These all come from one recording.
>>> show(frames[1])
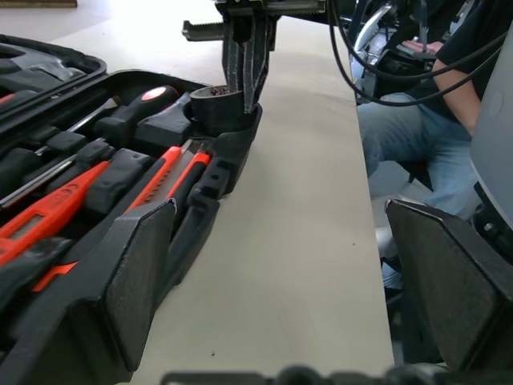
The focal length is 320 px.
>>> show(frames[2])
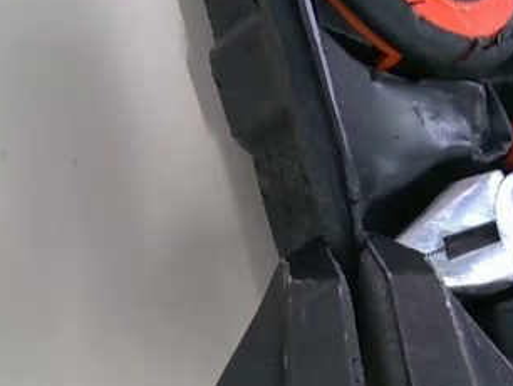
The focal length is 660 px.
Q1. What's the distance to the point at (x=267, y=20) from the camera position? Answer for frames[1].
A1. roughly 9 inches

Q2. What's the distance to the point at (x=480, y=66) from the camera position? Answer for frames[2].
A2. roughly 5 inches

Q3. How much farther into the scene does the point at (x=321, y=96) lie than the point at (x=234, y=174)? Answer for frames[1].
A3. roughly 7 inches

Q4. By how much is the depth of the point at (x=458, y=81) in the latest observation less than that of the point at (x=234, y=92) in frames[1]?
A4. 5 inches

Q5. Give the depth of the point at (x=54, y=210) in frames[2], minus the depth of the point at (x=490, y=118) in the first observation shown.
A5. -6 inches

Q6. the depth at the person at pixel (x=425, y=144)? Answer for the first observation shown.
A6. roughly 36 inches

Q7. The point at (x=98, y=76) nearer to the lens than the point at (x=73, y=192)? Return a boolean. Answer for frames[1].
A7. false

